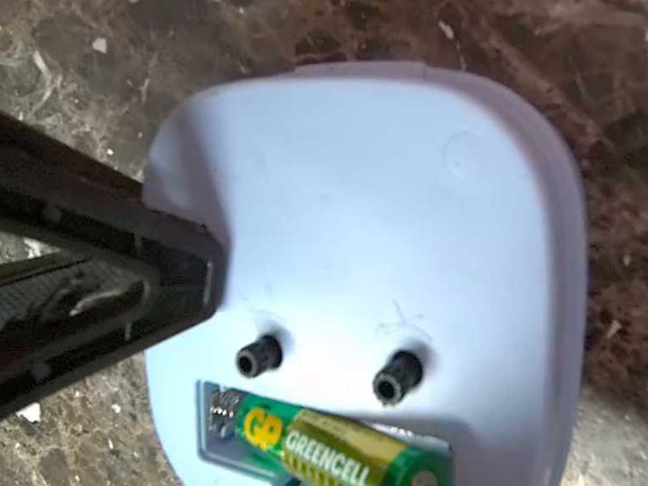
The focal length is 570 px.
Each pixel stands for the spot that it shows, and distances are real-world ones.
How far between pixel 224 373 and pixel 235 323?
0.011 meters

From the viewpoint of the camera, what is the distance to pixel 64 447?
0.733ft

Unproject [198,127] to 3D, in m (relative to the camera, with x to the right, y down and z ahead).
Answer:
(-0.024, -0.021, 0.114)

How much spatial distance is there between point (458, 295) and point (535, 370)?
1.6 centimetres

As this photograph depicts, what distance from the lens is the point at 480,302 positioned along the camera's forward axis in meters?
0.090

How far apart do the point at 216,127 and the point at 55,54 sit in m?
0.111

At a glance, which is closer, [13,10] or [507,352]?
[507,352]

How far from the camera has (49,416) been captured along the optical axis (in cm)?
22.5

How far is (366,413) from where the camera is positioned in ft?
0.342

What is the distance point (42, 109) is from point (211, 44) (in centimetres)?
7.5

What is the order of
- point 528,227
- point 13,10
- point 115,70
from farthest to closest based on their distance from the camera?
point 13,10 > point 115,70 > point 528,227

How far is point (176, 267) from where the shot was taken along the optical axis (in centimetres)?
11.0

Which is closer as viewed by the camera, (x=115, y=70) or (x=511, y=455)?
(x=511, y=455)

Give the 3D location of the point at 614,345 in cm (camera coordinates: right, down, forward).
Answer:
(6.3, 2.1, 11.6)

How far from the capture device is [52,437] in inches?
8.91

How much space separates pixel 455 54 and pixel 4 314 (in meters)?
0.113

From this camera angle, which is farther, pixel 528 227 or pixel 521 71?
pixel 521 71

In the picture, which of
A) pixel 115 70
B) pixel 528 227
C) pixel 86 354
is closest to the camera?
pixel 528 227

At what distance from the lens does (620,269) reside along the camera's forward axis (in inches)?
4.44

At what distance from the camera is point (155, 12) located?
6.63 inches

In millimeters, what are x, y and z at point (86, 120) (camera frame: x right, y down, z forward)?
(-74, -37, 191)

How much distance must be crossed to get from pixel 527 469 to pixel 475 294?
2.9 cm

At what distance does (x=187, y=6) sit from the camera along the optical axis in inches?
6.38
